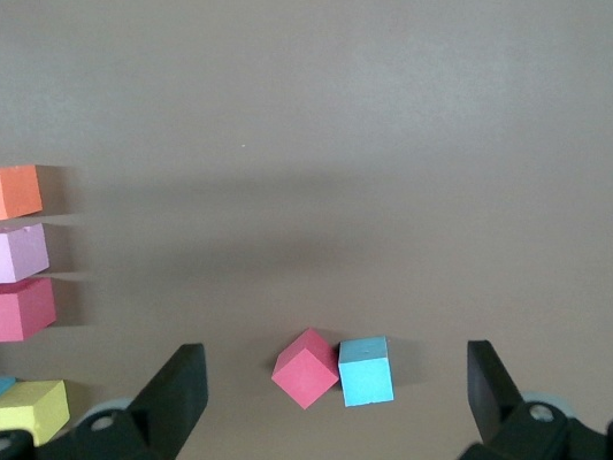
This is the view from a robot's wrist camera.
the blue block seen at (366, 374) left-right relation to gripper - right
approach-axis distance from the fingertips to the blue block seen at (366, 374) - 36cm
